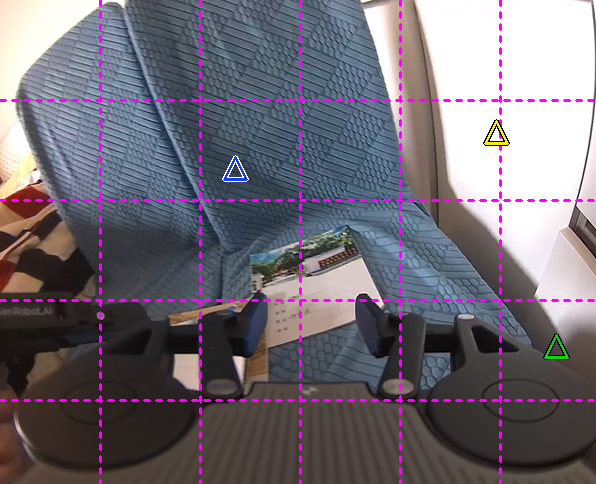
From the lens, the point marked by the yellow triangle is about 29.0 centimetres away.
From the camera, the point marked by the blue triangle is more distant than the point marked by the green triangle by 21.1 centimetres.
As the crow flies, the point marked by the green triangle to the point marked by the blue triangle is 49.6 centimetres.
